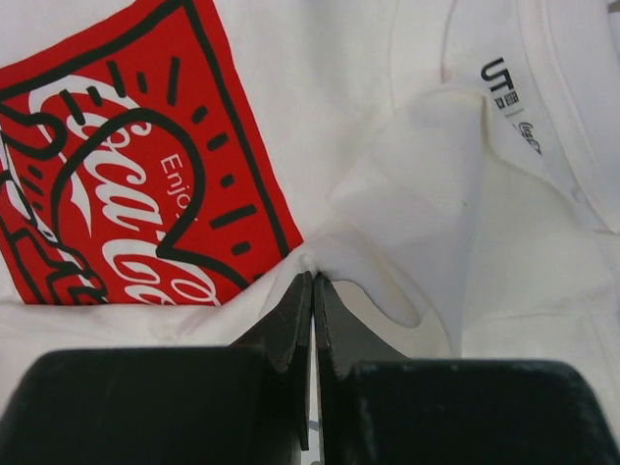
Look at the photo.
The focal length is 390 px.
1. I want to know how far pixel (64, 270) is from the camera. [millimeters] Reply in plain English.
From the viewpoint of this photo, pixel (64, 270) is 291 millimeters away.
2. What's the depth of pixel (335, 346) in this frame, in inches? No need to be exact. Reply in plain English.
Looking through the camera, pixel (335, 346) is about 3 inches away.
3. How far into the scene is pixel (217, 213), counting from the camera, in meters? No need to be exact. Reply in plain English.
In this image, the depth of pixel (217, 213) is roughly 0.23 meters.
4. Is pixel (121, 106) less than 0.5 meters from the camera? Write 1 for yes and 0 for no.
1
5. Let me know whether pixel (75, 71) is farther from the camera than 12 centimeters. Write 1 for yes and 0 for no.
1
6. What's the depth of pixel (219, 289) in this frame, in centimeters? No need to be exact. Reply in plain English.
Along the camera's viewing axis, pixel (219, 289) is 24 centimeters out.
